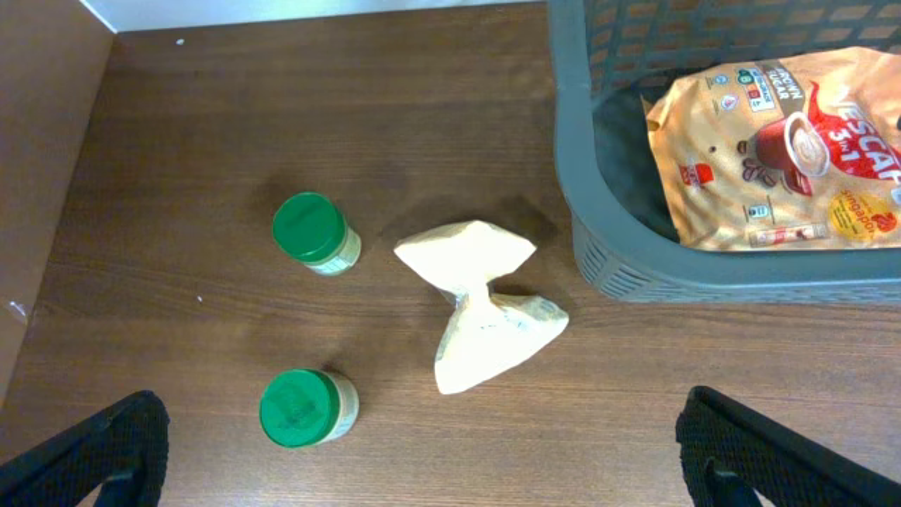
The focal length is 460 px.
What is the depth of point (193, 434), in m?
0.484
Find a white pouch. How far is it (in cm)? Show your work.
Location: (461, 254)
Endpoints: (462, 222), (508, 367)
Span in the image = √((508 − 462)² + (367 − 222)²) = 152 px
Real span ≈ 14.5 cm
Depth = focal length × real span / span in the image = 460 × 14.5 / 152 = 43.9 cm
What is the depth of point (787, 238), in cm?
36.5
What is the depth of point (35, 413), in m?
0.513
